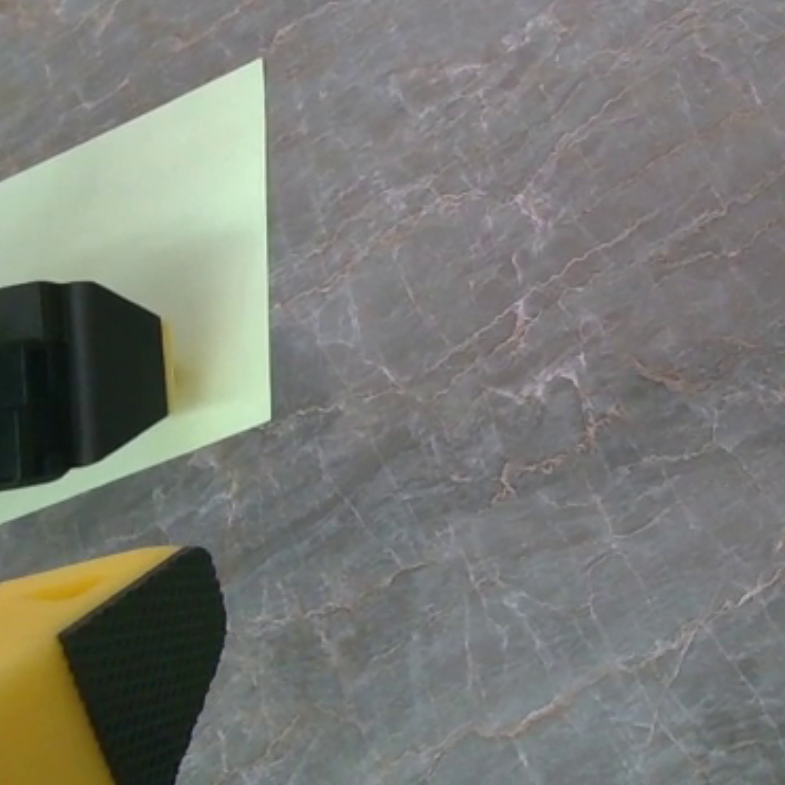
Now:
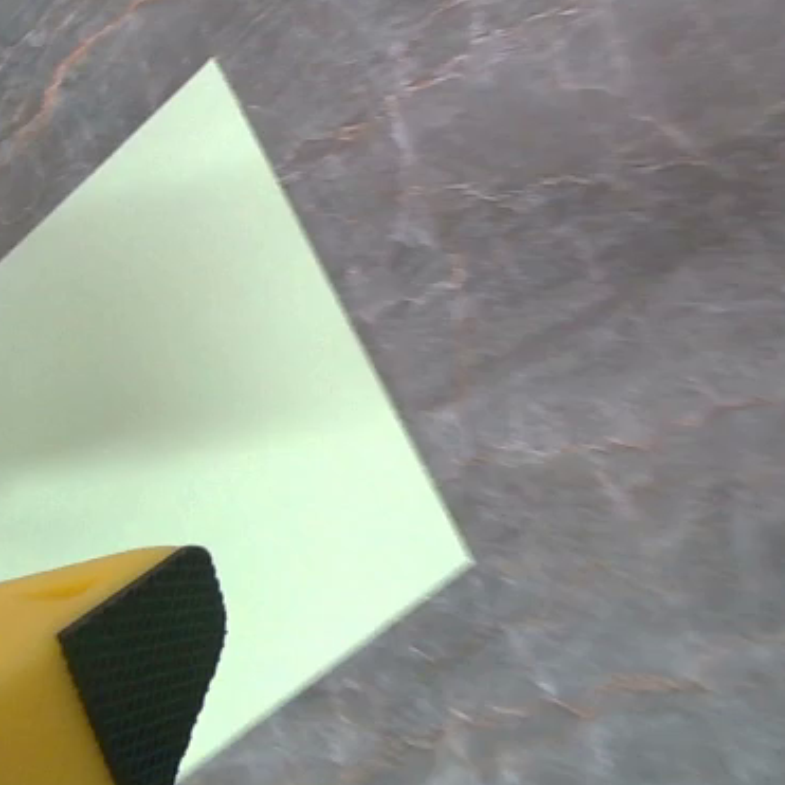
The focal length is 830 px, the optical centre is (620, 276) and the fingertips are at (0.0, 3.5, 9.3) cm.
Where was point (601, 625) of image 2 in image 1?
[311, 757]
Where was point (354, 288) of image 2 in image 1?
[155, 504]
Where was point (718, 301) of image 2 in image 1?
[409, 492]
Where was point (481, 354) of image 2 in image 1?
[242, 547]
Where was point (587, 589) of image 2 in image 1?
[302, 728]
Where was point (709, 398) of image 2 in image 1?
[398, 564]
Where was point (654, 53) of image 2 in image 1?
[375, 316]
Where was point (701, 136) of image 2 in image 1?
[403, 372]
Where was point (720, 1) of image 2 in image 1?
[421, 278]
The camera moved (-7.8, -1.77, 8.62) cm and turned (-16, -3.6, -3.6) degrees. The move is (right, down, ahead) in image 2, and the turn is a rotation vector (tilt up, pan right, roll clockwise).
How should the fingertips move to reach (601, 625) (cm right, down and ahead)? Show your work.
Same point in image 1: (311, 757)
Lens distortion: small
With the camera's turn undone = (311, 757) rotated by (16, 3.6, 3.6) degrees = (379, 463)
Disparity in x = 379 - 601 = -222 px
Pixels from centre = 379 - 620 = -241 px
Depth = (focal length * move right - pixels from centre * move ahead) / disparity = (830 * (-7.8) - (-241) * 8.62) / (-222) = (-6474 - (-2077.42)) / (-222) = -4396.58 / (-222) = 19.8 cm
Right of the camera = (x - centre x) * depth / focal length = (601 - 620) * 19.8 / 830 = -0.5 cm
Down from the camera = (y - centre y) * depth / focal length = (625 - 276) * 19.8 / 830 = 8.3 cm
From the fingertips = (right, down, depth) - fingertips = (-0.5, 8.3, 19.8) - (0.0, 3.5, 9.3) = (-0.5, 4.8, 10.5) cm
Would closing now pinch that exact spot? no
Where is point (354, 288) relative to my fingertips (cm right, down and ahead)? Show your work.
Same point in image 1: (155, 504)
Lens distortion: small
With the camera's turn undone = (155, 504) rotated by (16, 3.6, 3.6) degrees = (229, 238)
Disparity in x = 229 - 354 = -125 px
Pixels from centre = 229 - 620 = -391 px
Depth = (focal length * move right - pixels from centre * move ahead) / disparity = (830 * (-7.8) - (-391) * 8.62) / (-125) = (-6474 - (-3370.42)) / (-125) = -3103.58 / (-125) = 24.8 cm
Right of the camera = (x - centre x) * depth / focal length = (354 - 620) * 24.8 / 830 = -7.9 cm
Down from the camera = (y - centre y) * depth / focal length = (288 - 276) * 24.8 / 830 = 0.4 cm
From the fingertips = (right, down, depth) - fingertips = (-7.9, 0.4, 24.8) - (0.0, 3.5, 9.3) = (-7.9, -3.1, 15.5) cm
Would closing now pinch that exact spot? no
